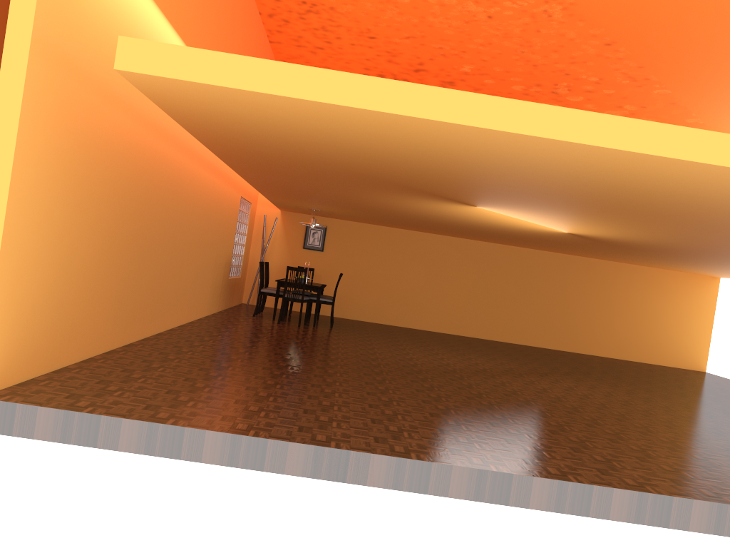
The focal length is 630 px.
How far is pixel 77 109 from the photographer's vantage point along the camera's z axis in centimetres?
374

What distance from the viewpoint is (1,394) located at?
325cm

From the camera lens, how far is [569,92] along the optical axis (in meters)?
10.1

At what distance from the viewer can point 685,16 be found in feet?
22.9

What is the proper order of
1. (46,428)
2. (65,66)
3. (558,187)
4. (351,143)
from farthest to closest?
(558,187), (351,143), (65,66), (46,428)

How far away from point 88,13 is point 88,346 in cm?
219

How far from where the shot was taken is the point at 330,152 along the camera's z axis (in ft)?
15.0

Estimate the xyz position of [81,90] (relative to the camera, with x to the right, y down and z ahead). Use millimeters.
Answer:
(-1682, -1086, 3753)

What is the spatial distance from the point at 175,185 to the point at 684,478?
15.6 feet

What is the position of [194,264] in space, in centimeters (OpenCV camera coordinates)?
(-194, -11, 718)

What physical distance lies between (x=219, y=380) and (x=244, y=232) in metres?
6.14

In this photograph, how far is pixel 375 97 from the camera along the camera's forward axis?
10.4 feet

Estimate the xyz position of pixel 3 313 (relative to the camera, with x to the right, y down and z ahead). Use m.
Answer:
(-1.86, 0.20, 3.25)

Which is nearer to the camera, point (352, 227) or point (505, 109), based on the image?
point (505, 109)

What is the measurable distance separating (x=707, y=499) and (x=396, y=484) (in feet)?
5.37

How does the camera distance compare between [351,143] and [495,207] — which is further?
[495,207]

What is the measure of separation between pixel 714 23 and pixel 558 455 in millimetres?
5749

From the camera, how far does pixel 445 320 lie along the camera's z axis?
11.2m

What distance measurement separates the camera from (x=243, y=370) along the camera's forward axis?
4.90 m

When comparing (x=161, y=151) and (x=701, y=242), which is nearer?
(x=161, y=151)

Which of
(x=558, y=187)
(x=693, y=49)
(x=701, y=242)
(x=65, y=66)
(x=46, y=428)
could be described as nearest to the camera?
(x=46, y=428)

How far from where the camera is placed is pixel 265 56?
974 centimetres

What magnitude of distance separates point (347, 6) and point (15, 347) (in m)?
6.22
